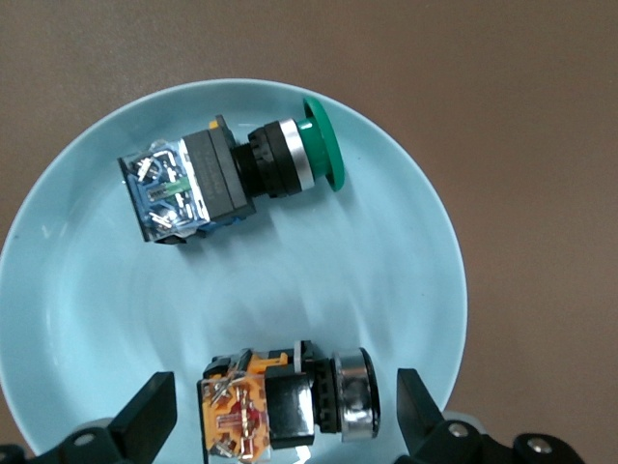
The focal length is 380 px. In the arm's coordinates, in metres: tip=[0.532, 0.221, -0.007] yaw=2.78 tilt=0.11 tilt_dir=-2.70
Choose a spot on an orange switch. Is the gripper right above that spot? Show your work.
Orange switch: pixel (280, 405)
Spot straight below the gripper: (288, 377)
Offset right in the picture: about -0.003 m
Offset up in the picture: about 0.000 m
Picture right, in the arm's axes = (cos(yaw), sin(yaw)) = (cos(2.78), sin(2.78)) = (-0.935, 0.354)
Picture up, in the arm's axes = (-sin(yaw), cos(yaw)) = (-0.354, -0.935)
Move = offset right * picture right + offset up * picture up = -0.003 * (-0.935, 0.354) + 0.000 * (-0.354, -0.935) = (0.003, -0.001) m
Goal = tip + move = (0.532, 0.221) + (0.003, -0.001) = (0.535, 0.220) m
Distance to move = sqrt(0.003^2 + (-0.001)^2) = 0.003 m
Lined up (within 0.02 m)? 0.003 < 0.02, so yes
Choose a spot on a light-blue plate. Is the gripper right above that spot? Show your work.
Light-blue plate: pixel (87, 319)
Spot straight below the gripper: (288, 377)
Offset right in the picture: about -0.085 m
Offset up in the picture: about 0.029 m
Picture right, in the arm's axes = (cos(yaw), sin(yaw)) = (cos(2.78), sin(2.78)) = (-0.935, 0.354)
Picture up, in the arm's axes = (-sin(yaw), cos(yaw)) = (-0.354, -0.935)
Move = offset right * picture right + offset up * picture up = -0.085 * (-0.935, 0.354) + 0.029 * (-0.354, -0.935) = (0.069, -0.057) m
Goal = tip + move = (0.532, 0.221) + (0.069, -0.057) = (0.601, 0.164) m
Distance to move = sqrt(0.069^2 + (-0.057)^2) = 0.089 m
Lined up (within 0.02 m)? 0.089 >= 0.02, so no
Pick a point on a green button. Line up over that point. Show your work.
Green button: pixel (222, 179)
Spot straight below the gripper: (288, 377)
Offset right in the picture: about -0.022 m
Offset up in the picture: about 0.085 m
Picture right, in the arm's axes = (cos(yaw), sin(yaw)) = (cos(2.78), sin(2.78)) = (-0.935, 0.354)
Picture up, in the arm's axes = (-sin(yaw), cos(yaw)) = (-0.354, -0.935)
Move = offset right * picture right + offset up * picture up = -0.022 * (-0.935, 0.354) + 0.085 * (-0.354, -0.935) = (-0.010, -0.087) m
Goal = tip + move = (0.532, 0.221) + (-0.010, -0.087) = (0.522, 0.134) m
Distance to move = sqrt((-0.010)^2 + (-0.087)^2) = 0.088 m
Lined up to begin with (within 0.02 m)? 0.088 >= 0.02, so no
